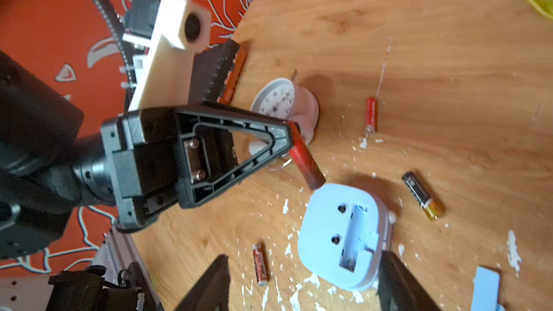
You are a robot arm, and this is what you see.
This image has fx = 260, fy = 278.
Tearing strips off a print of this image starting at its bottom, which of the battery near (260, 262) or the white clock near (285, 101) is torn away first?
A: the battery B: the white clock
A: the battery
Which of the battery near (260, 262) or the white clock near (285, 101) survives longer if the picture is cropped upward from its bottom?
A: the battery B: the white clock
B: the white clock
